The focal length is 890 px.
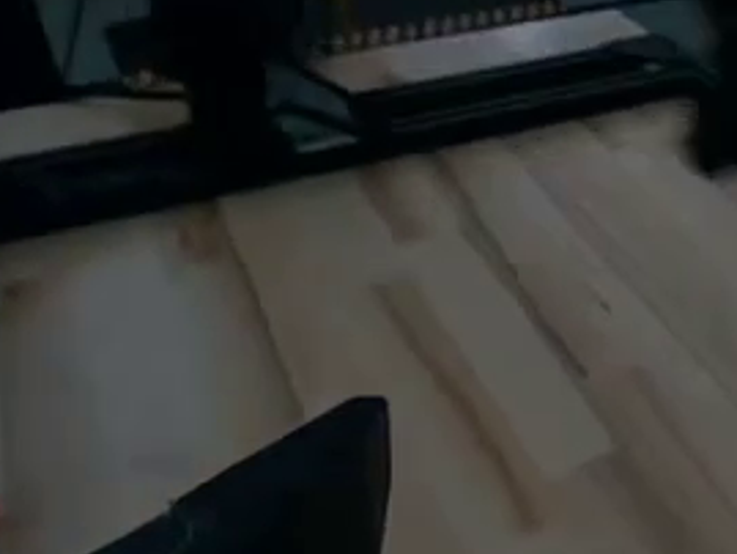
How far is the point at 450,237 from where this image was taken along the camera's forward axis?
0.58 m

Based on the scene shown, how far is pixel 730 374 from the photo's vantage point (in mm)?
461

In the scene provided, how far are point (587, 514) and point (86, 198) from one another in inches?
15.19

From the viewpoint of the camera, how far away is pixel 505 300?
1.730 ft

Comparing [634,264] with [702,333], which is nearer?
[702,333]

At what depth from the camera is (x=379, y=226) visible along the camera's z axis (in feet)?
1.96

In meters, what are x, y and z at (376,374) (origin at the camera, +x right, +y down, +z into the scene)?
(0.006, 0.052, 0.487)

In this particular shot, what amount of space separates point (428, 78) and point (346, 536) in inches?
27.14

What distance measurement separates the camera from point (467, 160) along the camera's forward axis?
65.6 centimetres

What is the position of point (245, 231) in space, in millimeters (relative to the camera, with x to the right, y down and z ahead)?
(-76, -29, 601)

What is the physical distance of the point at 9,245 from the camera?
609mm

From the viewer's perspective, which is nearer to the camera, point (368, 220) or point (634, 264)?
point (634, 264)

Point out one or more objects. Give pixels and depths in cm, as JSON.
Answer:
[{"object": "table", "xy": [593, 549], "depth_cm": 38.6}]

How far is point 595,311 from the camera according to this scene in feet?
1.68

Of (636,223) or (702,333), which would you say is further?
(636,223)

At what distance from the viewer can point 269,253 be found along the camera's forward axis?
58.0cm

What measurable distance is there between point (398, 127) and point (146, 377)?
0.883 ft

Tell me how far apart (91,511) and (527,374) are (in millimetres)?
220
